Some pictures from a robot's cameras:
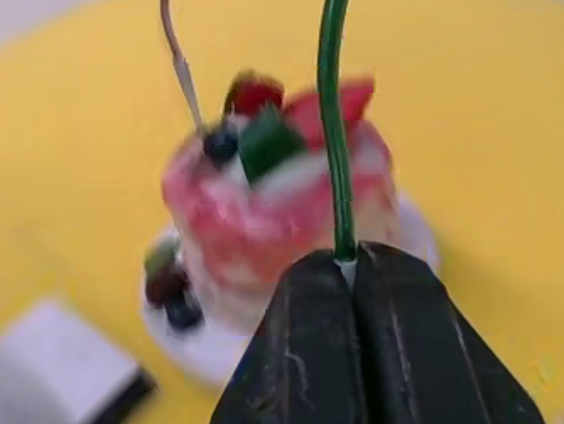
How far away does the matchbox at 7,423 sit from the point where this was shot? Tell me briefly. 23.9 centimetres, roughly.
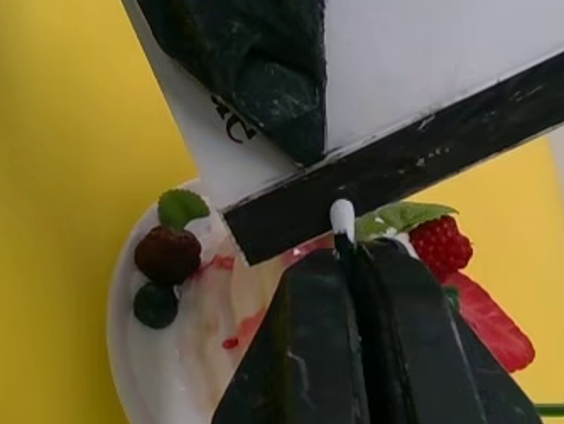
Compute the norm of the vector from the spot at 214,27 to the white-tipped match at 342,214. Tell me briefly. The distance is about 3.6 centimetres.
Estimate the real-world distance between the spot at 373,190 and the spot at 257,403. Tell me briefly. Looks like 5.4 centimetres.
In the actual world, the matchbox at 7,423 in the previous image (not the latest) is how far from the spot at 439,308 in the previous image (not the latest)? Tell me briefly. Just about 21.1 centimetres.
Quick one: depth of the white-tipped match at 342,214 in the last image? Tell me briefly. It's about 10.8 centimetres away.
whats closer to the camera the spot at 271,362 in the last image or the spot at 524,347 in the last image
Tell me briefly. That would be the spot at 271,362 in the last image.
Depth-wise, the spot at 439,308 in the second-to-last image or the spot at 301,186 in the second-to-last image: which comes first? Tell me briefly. The spot at 439,308 in the second-to-last image is nearer.
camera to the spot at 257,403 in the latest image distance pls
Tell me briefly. I'd estimate 6.7 centimetres.
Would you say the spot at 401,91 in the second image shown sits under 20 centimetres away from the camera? Yes.
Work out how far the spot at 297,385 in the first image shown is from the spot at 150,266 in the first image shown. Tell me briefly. Estimated: 21.1 centimetres.
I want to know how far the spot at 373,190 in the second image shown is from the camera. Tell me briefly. 11.2 centimetres, roughly.
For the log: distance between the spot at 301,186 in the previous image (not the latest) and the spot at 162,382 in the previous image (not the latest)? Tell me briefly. Looks like 9.5 centimetres.
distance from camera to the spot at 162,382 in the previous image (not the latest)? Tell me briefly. 24.9 centimetres or so.
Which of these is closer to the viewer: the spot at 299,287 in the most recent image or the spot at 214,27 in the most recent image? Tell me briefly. The spot at 299,287 in the most recent image is closer.
